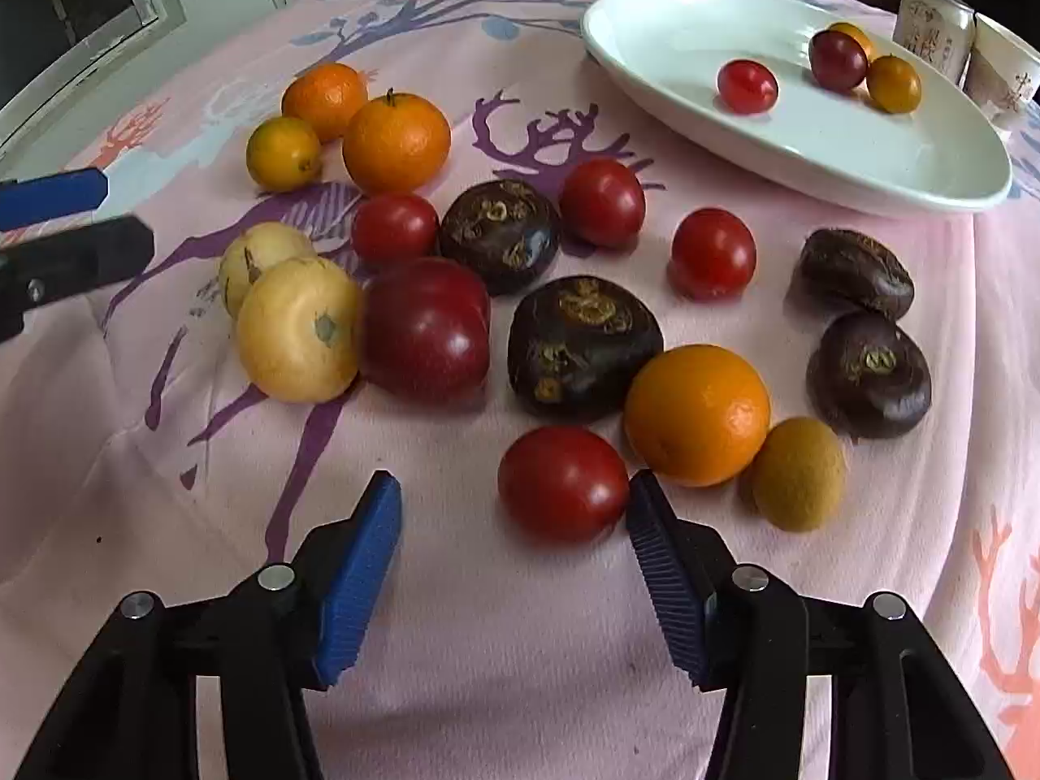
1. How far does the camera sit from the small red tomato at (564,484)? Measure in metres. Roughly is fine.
0.10
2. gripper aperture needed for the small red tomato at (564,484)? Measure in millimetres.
29
